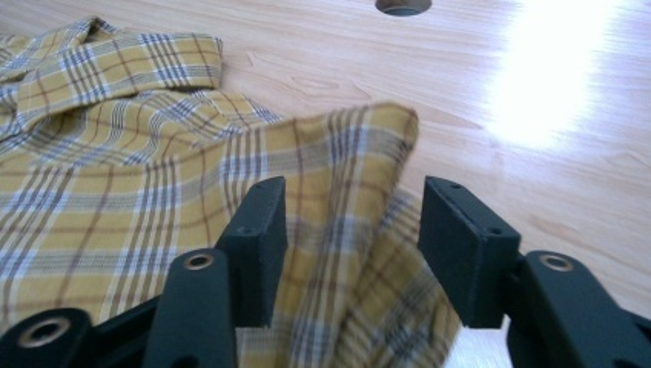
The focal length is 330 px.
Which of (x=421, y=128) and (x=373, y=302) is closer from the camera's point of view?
(x=373, y=302)

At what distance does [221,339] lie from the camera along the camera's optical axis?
0.157 ft

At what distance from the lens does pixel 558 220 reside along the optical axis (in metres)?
0.158

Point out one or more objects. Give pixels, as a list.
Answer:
- shirt [338,200]

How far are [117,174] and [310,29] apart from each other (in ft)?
0.614

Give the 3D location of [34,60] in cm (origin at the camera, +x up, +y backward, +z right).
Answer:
(10.6, -28.4, -24.8)

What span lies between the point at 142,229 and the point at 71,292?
0.042m

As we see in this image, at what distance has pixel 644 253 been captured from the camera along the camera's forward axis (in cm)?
14.5

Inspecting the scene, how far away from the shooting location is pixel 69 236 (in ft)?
0.591

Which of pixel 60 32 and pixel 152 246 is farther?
pixel 60 32

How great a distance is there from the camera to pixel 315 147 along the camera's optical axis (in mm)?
177

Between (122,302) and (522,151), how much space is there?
0.716ft

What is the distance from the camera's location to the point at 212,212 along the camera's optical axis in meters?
0.178

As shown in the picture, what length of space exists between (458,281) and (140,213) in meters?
0.175

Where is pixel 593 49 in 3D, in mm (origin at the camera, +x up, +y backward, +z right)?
(93, -231, 187)

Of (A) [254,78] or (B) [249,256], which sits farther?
(A) [254,78]

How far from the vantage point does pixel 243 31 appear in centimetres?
29.2

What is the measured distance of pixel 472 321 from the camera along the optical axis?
75mm
